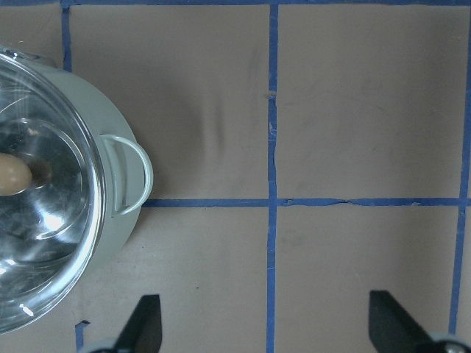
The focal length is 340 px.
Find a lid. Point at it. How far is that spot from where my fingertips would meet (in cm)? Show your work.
Where the fingertips would meet: at (263, 302), depth ≈ 16.0 cm
Lid: at (51, 184), depth ≈ 37.3 cm
Forward = object depth - fingertip depth = 37.3 - 16.0 = 21.3 cm
Right of the fingertips ≈ -21.7 cm
Down from the fingertips ≈ -4.9 cm
Distance = sqrt(forward^2 + right^2 + down^2) = sqrt(21.3^2 + (-21.7)^2 + (-4.9)^2) = 30.8 cm
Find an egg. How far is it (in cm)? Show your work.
Position in the image: (15, 173)
Opposite edges: (16, 157), (16, 193)
Size in pixels = 193 - 157 = 36 px
Physical size ≈ 3.6 cm
Distance = focal length * physical size / size in pixels = 340 * 3.6 / 36 = 34.0 cm
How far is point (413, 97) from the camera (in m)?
0.401
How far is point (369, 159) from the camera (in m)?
0.409
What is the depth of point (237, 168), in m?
0.410
